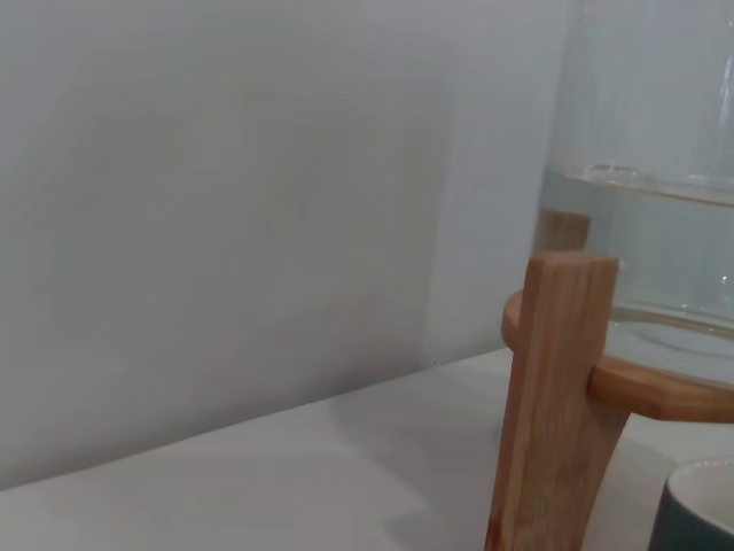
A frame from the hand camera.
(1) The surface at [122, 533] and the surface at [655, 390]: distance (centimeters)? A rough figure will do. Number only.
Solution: 22
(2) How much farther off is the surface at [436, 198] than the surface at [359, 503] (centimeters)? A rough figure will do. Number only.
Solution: 15
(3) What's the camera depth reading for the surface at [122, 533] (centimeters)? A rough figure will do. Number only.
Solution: 30
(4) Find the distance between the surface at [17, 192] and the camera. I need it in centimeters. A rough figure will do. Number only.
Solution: 30
